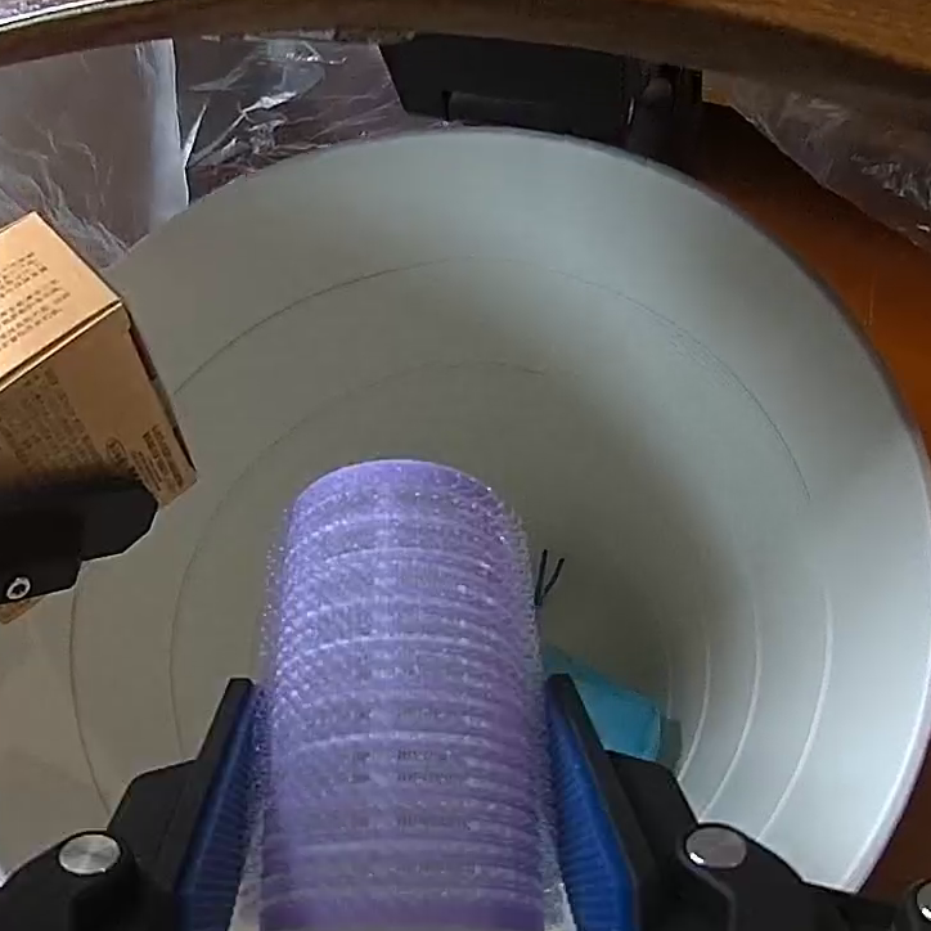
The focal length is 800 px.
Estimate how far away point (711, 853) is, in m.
0.075
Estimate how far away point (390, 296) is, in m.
0.290
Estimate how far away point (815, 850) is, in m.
0.165
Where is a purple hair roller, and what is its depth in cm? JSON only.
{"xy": [404, 679], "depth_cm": 10.3}
